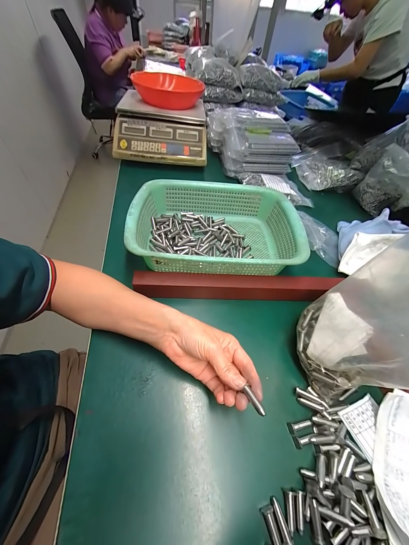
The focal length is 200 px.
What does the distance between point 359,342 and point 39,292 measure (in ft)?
1.25

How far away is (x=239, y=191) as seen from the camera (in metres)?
0.43

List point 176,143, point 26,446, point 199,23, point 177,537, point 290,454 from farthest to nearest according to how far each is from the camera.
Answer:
point 199,23, point 176,143, point 26,446, point 290,454, point 177,537

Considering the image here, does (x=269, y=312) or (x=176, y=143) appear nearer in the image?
(x=269, y=312)

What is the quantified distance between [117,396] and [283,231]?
0.38 metres

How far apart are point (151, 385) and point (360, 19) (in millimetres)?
1853

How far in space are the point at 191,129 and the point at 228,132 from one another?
0.346ft

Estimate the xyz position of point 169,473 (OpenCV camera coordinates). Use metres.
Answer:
(-0.036, 0.207, 0.209)

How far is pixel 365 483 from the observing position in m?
0.22

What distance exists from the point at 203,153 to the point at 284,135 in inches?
9.53

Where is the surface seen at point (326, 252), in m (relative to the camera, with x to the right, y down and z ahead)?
(0.265, -0.043, 0.443)

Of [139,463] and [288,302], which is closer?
[139,463]

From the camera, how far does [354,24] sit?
1070 millimetres

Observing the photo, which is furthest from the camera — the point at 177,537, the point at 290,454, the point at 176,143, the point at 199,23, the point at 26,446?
the point at 199,23

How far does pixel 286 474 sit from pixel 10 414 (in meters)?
0.35

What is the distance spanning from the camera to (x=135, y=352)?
276 mm

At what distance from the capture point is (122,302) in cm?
26.3

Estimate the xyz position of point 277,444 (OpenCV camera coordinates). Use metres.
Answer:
(0.087, 0.205, 0.242)

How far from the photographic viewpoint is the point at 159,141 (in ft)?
1.82

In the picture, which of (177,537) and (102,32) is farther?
(102,32)

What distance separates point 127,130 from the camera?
536mm

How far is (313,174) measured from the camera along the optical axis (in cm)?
61.4

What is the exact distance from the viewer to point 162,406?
243 millimetres
